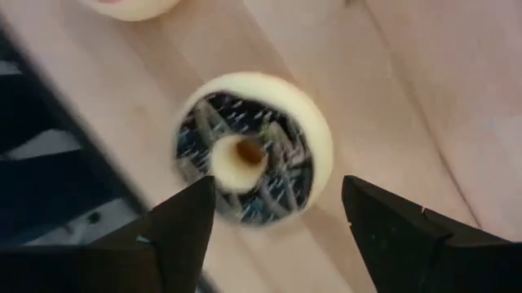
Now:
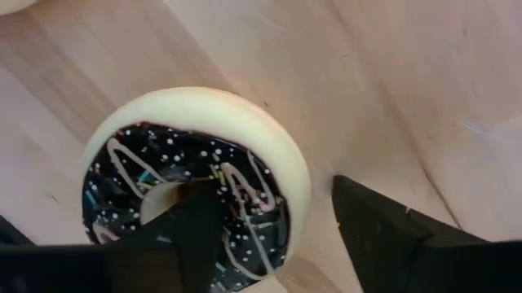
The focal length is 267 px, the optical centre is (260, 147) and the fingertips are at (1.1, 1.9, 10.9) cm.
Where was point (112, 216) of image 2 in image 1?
[195, 152]
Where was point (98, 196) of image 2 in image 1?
[188, 137]
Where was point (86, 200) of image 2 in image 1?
[180, 139]
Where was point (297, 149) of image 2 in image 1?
[325, 123]
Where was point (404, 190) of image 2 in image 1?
[421, 168]
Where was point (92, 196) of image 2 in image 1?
[185, 137]
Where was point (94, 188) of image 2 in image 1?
[187, 131]
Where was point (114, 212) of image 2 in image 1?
[197, 149]
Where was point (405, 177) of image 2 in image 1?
[421, 156]
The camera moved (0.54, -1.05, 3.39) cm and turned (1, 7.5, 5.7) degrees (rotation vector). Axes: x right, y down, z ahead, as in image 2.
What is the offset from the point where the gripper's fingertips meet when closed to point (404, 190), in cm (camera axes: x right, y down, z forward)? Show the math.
In image 1: (421, 168)
Lens distortion: small
With the camera's turn undone = (421, 168) rotated by (-1, -7.5, -5.7) degrees = (378, 158)
Disparity in y = 158 - 190 = -32 px
Pixels from centre = 158 - 147 = 11 px
Depth = (focal length * move down - pixels from centre * move ahead) / disparity = (267 * (-1.05) - 11 * 3.39) / (-32) = (-280.35 - 37.29) / (-32) = -317.64 / (-32) = 9.9 cm
Right of the camera = (x - centre x) * depth / focal length = (404 - 260) * 9.9 / 267 = 5.3 cm
Down from the camera = (y - centre y) * depth / focal length = (190 - 147) * 9.9 / 267 = 1.6 cm
Offset = (right, down, depth) - fingertips = (5.3, 1.6, 9.9) - (1.1, 1.9, 10.9) = (4.2, -0.3, -1.0) cm
Between the fingers? maybe
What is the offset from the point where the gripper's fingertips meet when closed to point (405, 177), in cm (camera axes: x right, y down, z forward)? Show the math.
In image 1: (421, 156)
Lens distortion: small
With the camera's turn undone = (421, 156) rotated by (-1, -7.5, -5.7) degrees = (377, 147)
Disparity in y = 147 - 177 = -30 px
Pixels from centre = 147 - 147 = 0 px
Depth = (focal length * move down - pixels from centre * move ahead) / disparity = (267 * (-1.05) - 0 * 3.39) / (-30) = (-280.35 - 0) / (-30) = -280.35 / (-30) = 9.3 cm
Right of the camera = (x - centre x) * depth / focal length = (405 - 260) * 9.3 / 267 = 5.1 cm
Down from the camera = (y - centre y) * depth / focal length = (177 - 147) * 9.3 / 267 = 1.0 cm
Offset = (right, down, depth) - fingertips = (5.1, 1.0, 9.3) - (1.1, 1.9, 10.9) = (4.0, -0.9, -1.6) cm
Between the fingers? maybe
